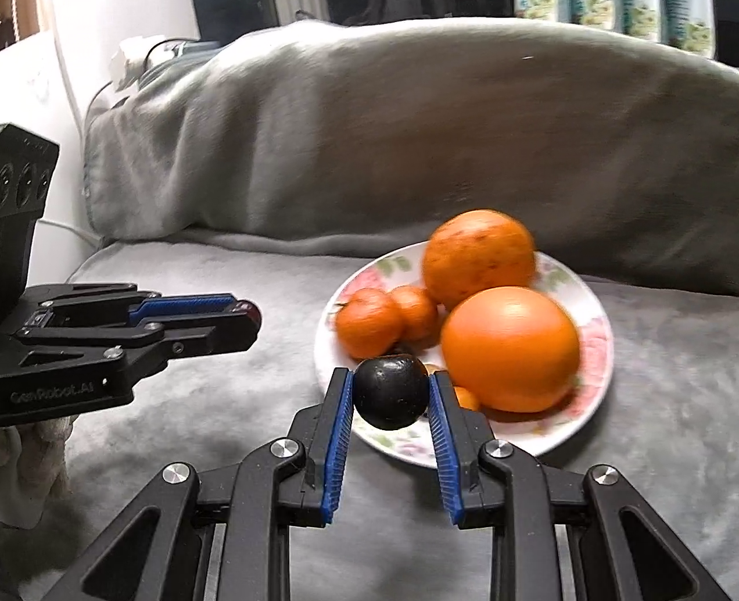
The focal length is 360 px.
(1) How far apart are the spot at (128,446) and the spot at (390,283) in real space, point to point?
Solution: 9.1 inches
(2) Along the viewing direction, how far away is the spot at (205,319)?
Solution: 5.6 inches
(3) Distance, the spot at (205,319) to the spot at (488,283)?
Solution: 5.7 inches
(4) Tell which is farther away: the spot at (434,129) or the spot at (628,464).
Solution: The spot at (434,129)
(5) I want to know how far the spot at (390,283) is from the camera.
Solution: 10.1 inches
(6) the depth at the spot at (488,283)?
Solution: 7.5 inches
